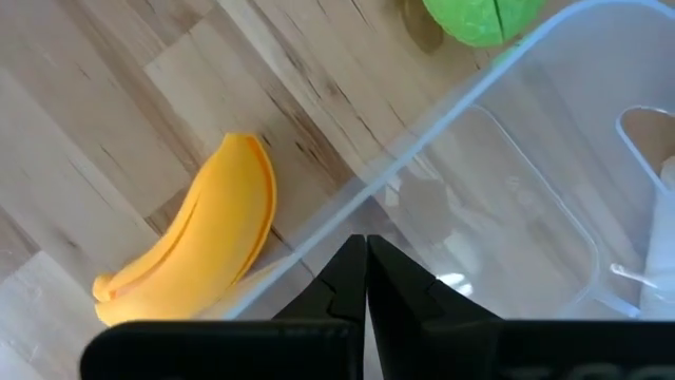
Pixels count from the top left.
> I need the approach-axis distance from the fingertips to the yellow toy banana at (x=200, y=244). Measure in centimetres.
2.0
